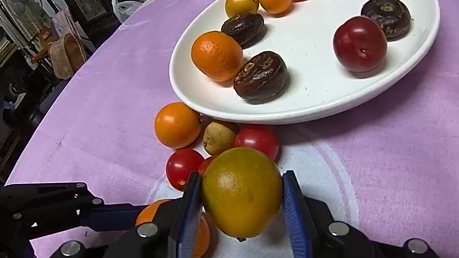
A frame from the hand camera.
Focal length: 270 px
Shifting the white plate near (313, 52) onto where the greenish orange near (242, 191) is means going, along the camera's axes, 59 millimetres to the left, 83 millimetres down and 114 millimetres back.
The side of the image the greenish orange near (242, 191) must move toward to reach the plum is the right.
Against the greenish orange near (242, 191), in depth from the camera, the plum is farther.
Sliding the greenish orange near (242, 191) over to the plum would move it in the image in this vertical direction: up.
